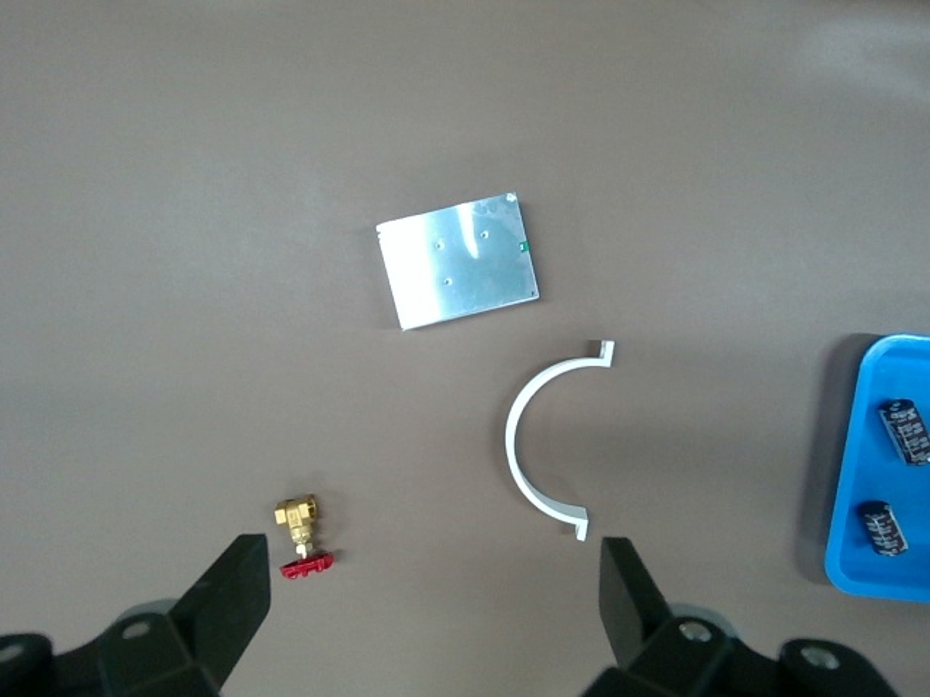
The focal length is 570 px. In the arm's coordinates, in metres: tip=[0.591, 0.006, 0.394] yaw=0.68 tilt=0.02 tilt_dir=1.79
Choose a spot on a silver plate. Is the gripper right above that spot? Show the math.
Silver plate: at (457, 262)
Where the gripper would land: (456, 389)
Error right in the picture: about 0.003 m
Error up in the picture: about 0.122 m
Picture right, in the arm's axes = (cos(yaw), sin(yaw)) = (cos(0.68), sin(0.68)) = (0.778, 0.629)
Picture up, in the arm's axes = (-sin(yaw), cos(yaw)) = (-0.629, 0.778)
Move = error right * picture right + error up * picture up = 0.003 * (0.778, 0.629) + 0.122 * (-0.629, 0.778) = (-0.074, 0.097) m
Goal = tip + move = (0.591, 0.006) + (-0.074, 0.097) = (0.517, 0.103) m
Distance to move = sqrt((-0.074)^2 + 0.097^2) = 0.122 m
Lined up (within 0.02 m)? 0.122 >= 0.02, so no
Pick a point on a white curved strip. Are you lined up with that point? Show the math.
White curved strip: at (570, 514)
Where the gripper would land: (456, 389)
Error right in the picture: about 0.110 m
Error up in the picture: about -0.125 m
Picture right, in the arm's axes = (cos(yaw), sin(yaw)) = (cos(0.68), sin(0.68)) = (0.778, 0.629)
Picture up, in the arm's axes = (-sin(yaw), cos(yaw)) = (-0.629, 0.778)
Move = error right * picture right + error up * picture up = 0.110 * (0.778, 0.629) + (-0.125) * (-0.629, 0.778) = (0.164, -0.028) m
Goal = tip + move = (0.591, 0.006) + (0.164, -0.028) = (0.755, -0.022) m
Distance to move = sqrt(0.164^2 + (-0.028)^2) = 0.166 m
Lined up (within 0.02 m)? 0.166 >= 0.02, so no
